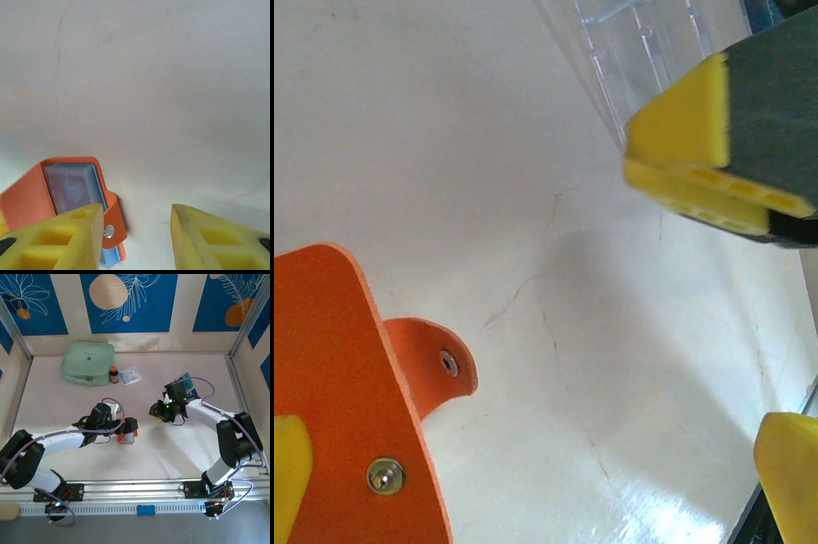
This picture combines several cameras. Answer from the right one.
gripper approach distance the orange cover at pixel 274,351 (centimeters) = 0.8
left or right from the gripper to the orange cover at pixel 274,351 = left
